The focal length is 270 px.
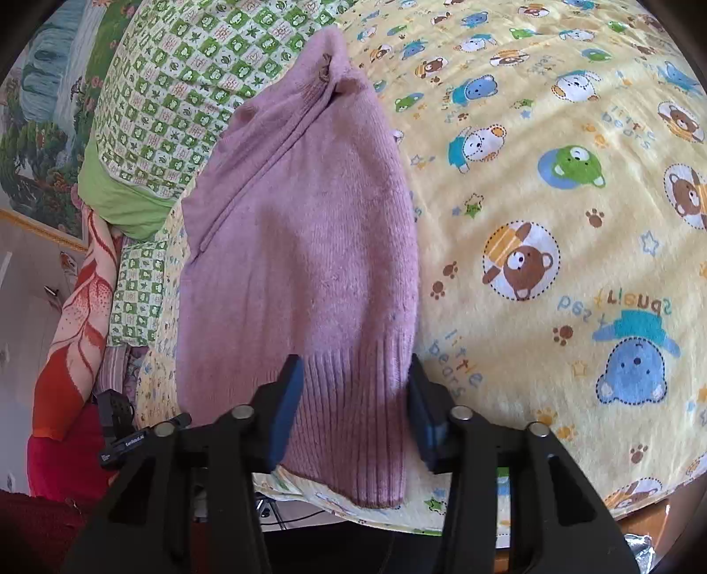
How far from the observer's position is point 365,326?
12.7 cm

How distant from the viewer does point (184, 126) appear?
0.465 metres

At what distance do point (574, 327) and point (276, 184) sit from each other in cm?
30.7

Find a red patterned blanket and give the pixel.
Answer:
[84, 318]

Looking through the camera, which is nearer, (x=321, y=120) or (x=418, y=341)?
(x=418, y=341)

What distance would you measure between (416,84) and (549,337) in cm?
21.6

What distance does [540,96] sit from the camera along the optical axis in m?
0.093

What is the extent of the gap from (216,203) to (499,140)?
1.407 ft

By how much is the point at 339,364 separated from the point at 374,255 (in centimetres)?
5.7

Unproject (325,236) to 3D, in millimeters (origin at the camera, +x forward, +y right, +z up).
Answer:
(173, -17, 36)

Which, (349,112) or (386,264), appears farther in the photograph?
(349,112)

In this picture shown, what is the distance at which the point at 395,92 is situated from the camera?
192 millimetres

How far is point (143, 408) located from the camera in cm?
59.0

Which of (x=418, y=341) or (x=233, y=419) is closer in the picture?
(x=233, y=419)

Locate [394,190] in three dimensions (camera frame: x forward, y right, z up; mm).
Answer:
(139, 23, 55)

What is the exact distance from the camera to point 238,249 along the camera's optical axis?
1.029 feet

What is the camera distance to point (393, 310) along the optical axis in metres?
0.117

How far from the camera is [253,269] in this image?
26.5cm
